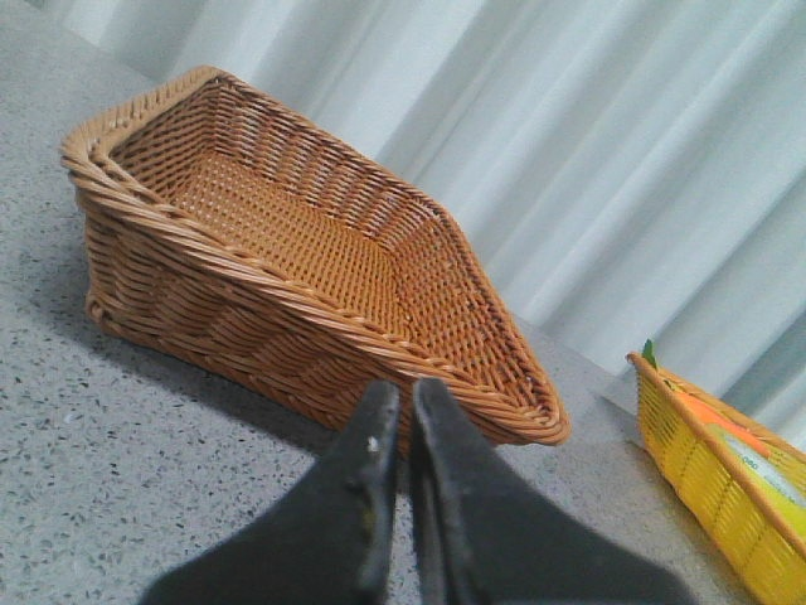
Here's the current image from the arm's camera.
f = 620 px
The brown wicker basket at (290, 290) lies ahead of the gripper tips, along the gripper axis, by 108 mm.
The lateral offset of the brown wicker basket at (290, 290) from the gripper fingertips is 38 mm left.
